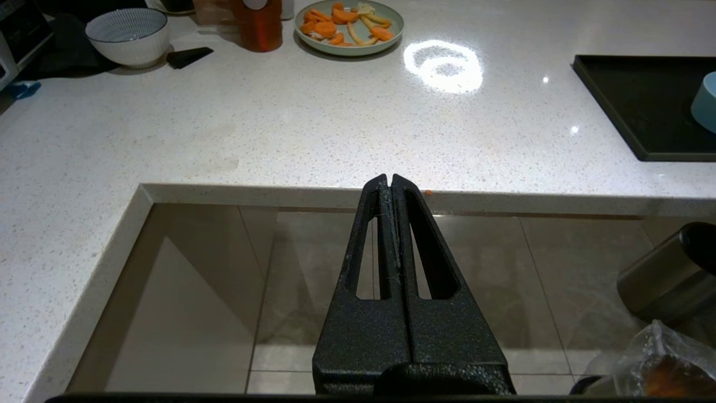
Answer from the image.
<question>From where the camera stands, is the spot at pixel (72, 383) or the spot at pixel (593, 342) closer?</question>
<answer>Should be the spot at pixel (72, 383).</answer>
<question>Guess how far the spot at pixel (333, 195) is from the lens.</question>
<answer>Close to 437 mm.</answer>
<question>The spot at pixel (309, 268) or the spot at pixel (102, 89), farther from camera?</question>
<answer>The spot at pixel (309, 268) is the farther one.</answer>
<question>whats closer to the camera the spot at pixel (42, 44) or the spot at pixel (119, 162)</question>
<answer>The spot at pixel (119, 162) is closest.</answer>
